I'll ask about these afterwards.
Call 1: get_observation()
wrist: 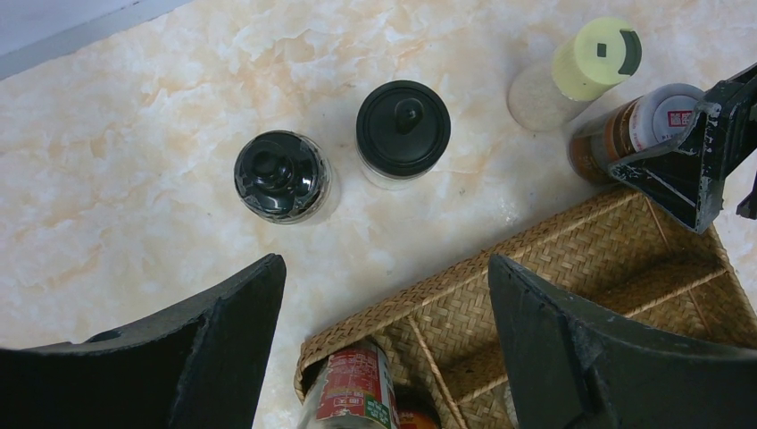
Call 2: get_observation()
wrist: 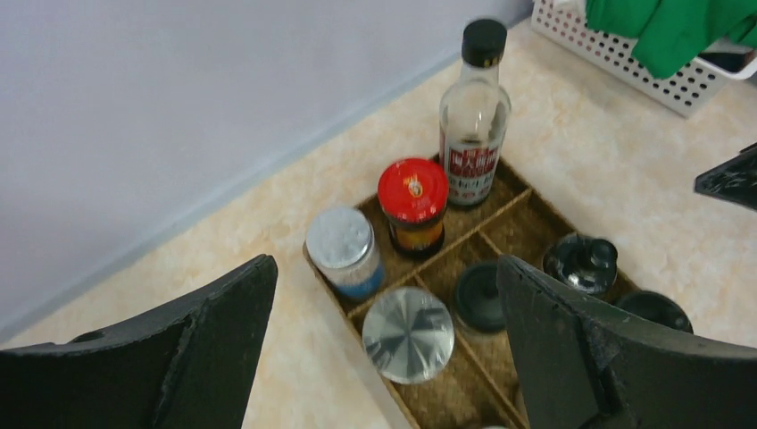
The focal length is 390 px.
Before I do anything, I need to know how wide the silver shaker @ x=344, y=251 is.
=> 5 cm
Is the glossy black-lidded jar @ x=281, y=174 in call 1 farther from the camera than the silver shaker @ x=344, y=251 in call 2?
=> No
